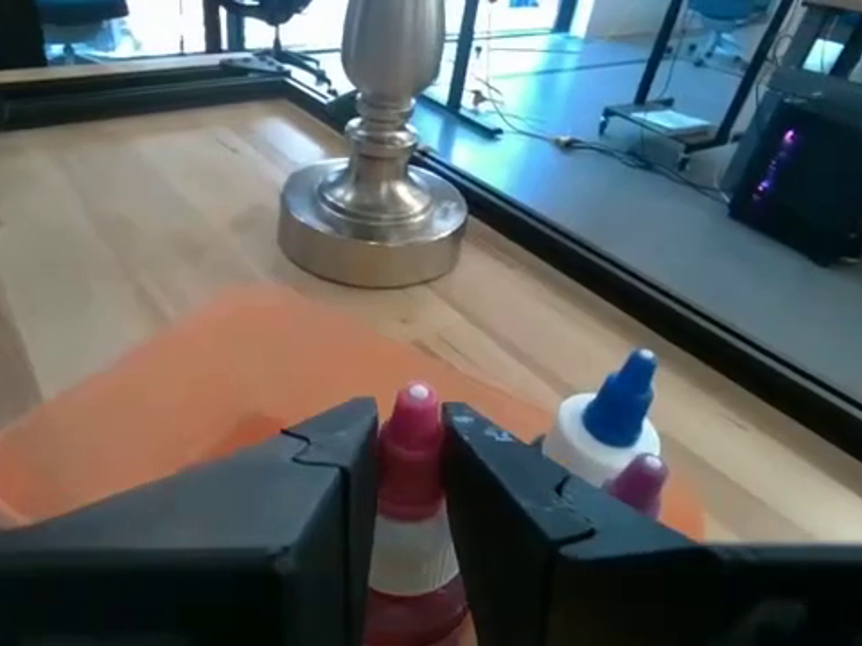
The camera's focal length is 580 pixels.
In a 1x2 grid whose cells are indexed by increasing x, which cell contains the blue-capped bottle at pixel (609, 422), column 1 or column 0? column 1
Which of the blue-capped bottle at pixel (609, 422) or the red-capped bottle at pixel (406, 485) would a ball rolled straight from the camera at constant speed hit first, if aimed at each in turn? the red-capped bottle
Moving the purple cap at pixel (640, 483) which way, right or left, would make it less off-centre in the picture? left
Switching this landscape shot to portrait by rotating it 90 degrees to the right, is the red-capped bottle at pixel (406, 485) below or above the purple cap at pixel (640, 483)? above
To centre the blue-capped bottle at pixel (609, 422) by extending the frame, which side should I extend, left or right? right
